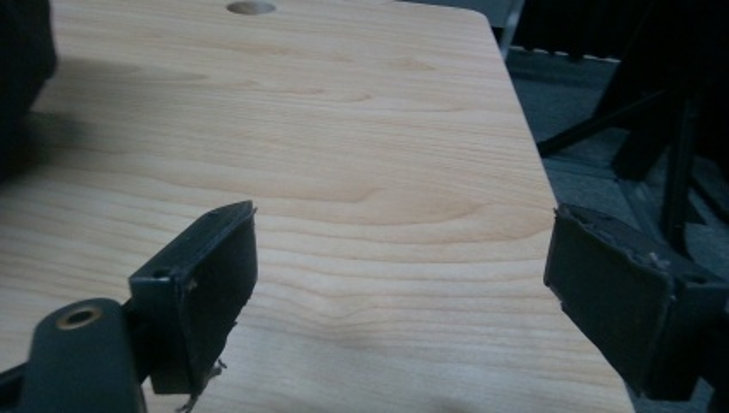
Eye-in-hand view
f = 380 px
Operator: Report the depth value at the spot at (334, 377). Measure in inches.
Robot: Close to 4.7 inches.
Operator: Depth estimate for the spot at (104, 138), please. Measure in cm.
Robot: 20.3 centimeters, roughly.
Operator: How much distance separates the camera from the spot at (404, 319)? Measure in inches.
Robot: 5.4 inches from the camera.
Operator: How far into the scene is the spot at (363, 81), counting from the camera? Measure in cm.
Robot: The depth is 27.7 centimeters.
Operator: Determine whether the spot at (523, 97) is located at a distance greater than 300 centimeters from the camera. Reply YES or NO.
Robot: NO
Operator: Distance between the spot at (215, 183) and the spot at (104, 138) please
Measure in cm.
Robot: My estimate is 7.7 centimeters.
